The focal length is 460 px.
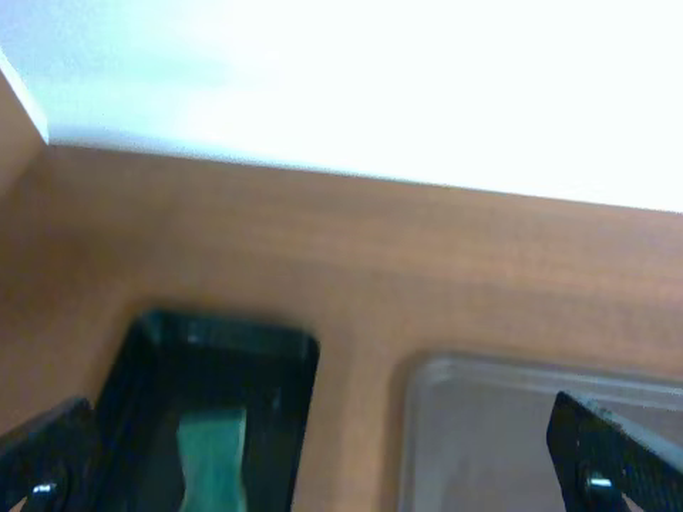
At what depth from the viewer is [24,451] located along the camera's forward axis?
2.87 inches

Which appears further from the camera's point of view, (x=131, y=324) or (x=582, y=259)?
(x=582, y=259)

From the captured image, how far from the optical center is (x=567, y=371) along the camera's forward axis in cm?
44.2

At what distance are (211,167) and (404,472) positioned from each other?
0.445 meters

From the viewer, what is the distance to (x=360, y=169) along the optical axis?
0.614 meters

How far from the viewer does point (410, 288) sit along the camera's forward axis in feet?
1.667

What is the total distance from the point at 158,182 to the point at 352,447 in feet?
1.365

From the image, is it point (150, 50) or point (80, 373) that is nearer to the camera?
point (80, 373)

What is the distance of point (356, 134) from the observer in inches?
22.29

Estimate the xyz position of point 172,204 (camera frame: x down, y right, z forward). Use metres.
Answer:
(-0.066, -0.215, 0.582)

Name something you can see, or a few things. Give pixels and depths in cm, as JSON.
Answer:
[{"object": "black tray", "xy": [225, 339], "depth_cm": 46.3}, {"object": "sponge", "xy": [211, 454], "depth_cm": 37.5}]

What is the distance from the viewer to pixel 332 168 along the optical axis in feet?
2.032

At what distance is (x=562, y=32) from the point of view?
17.08 inches

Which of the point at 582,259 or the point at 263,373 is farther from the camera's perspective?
the point at 582,259

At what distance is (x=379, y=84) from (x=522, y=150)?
7.38 inches

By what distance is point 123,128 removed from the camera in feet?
2.021

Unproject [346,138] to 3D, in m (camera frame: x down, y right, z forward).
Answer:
(-0.146, 0.006, 0.575)

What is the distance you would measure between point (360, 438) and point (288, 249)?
8.93 inches
